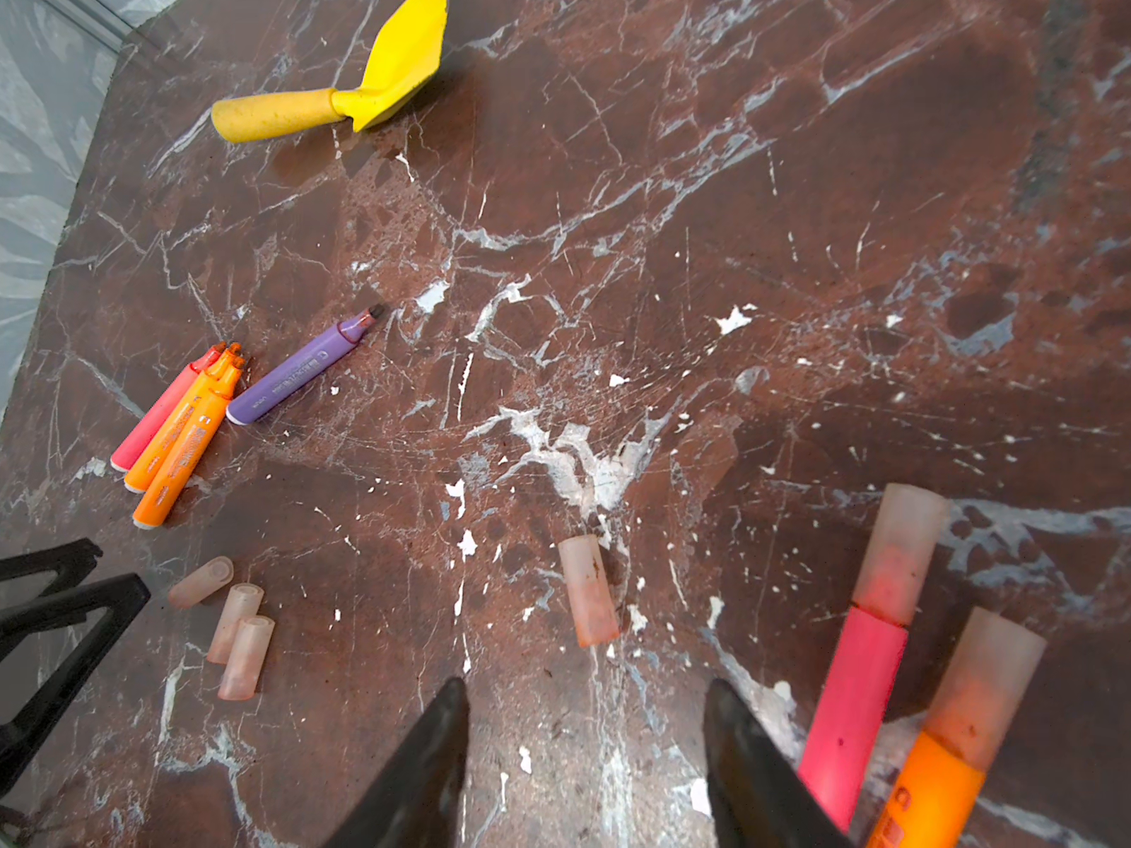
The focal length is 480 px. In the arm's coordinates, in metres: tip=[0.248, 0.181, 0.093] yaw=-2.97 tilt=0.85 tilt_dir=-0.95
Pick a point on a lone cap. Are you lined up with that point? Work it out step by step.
Lone cap: pixel (587, 591)
Going straight down, the gripper lands at: (681, 642)
Error right in the image ~ -0.030 m
Error up in the image ~ 0.016 m
Image right, in the arm's axes = (cos(yaw), sin(yaw)) = (cos(-2.97), sin(-2.97)) = (-0.985, -0.171)
Image up, in the arm's axes = (-sin(yaw), cos(yaw)) = (0.171, -0.985)
Move = error right * image right + error up * image up = -0.030 * (-0.985, -0.171) + 0.016 * (0.171, -0.985) = (0.032, -0.011) m
New position = tip + move = (0.248, 0.181) + (0.032, -0.011) = (0.280, 0.170) m
Length of the move = sqrt(0.032**2 + (-0.011)**2) = 0.034 m
Lined up (within 0.02 m)? 0.034 >= 0.02, so no
